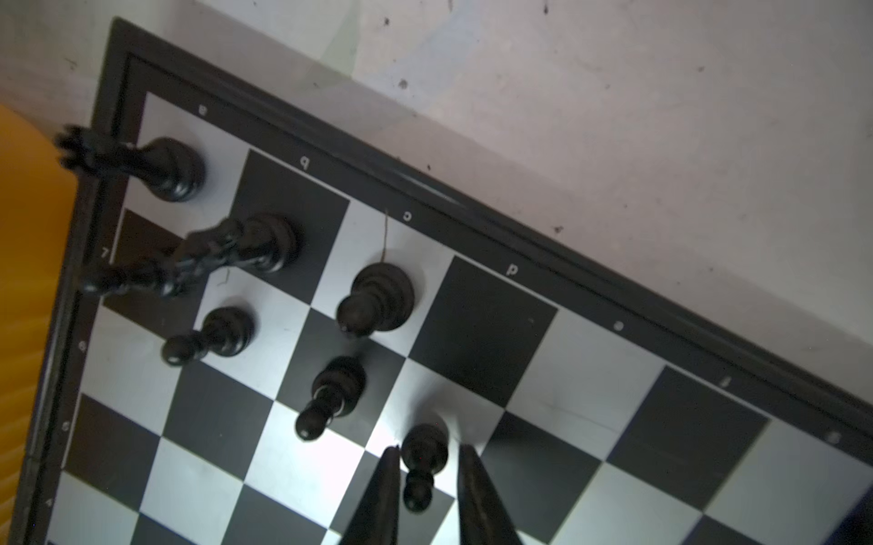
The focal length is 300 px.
Judging by the image, which way, down or up, should the black pawn go to reach the board at column 481, row 330?
Answer:
up
Which sideways move, left or right, lines the gripper up with the board at column 481, row 330?
Answer:
right
